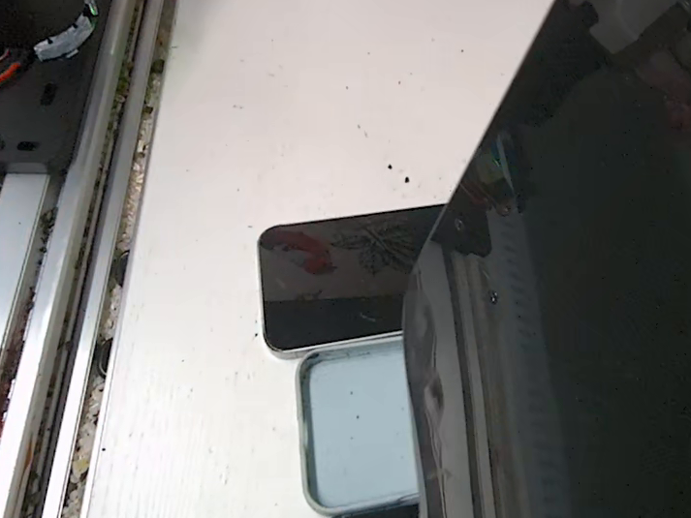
1. Of the spot at (x=24, y=386) and the spot at (x=324, y=79), which is a longer way from the camera?
The spot at (x=324, y=79).
2. Can you tell how far the spot at (x=424, y=149) is from the camera?
397 mm.
3. Measure how far the spot at (x=144, y=45) and the spot at (x=24, y=386) are from each other.
218 mm.
4. what is distance between the spot at (x=334, y=71) and the spot at (x=424, y=149)
81 mm.
5. Between the spot at (x=53, y=441) and the spot at (x=324, y=79), what's the distance?
240 mm.
6. Which has the lower depth value, the spot at (x=285, y=119) or the spot at (x=53, y=441)?
The spot at (x=53, y=441).
7. Compute the depth of the spot at (x=144, y=45) in camera coordinates.
454 mm.
